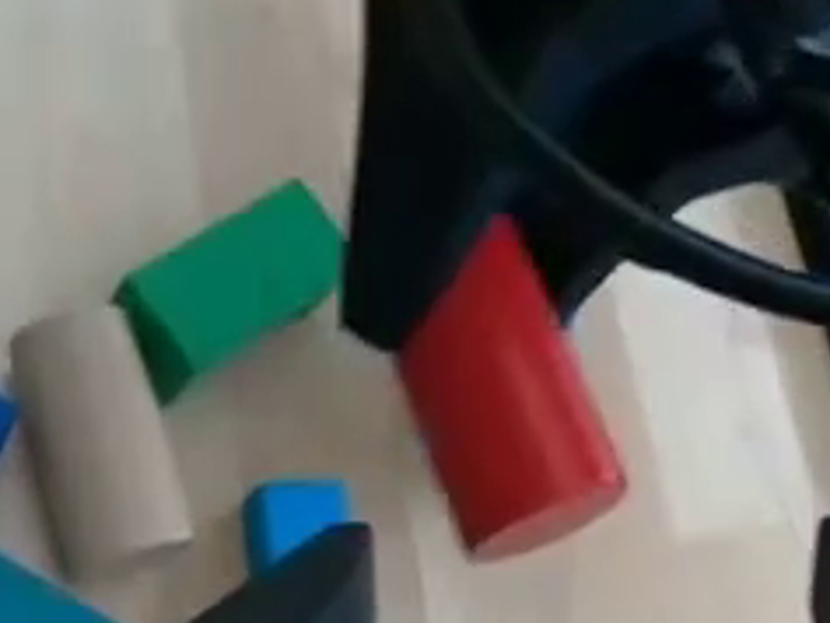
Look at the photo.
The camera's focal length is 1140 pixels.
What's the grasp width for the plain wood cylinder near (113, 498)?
3.1 centimetres.
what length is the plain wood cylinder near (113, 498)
6.1 centimetres.
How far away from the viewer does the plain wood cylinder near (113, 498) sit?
26.3 centimetres.
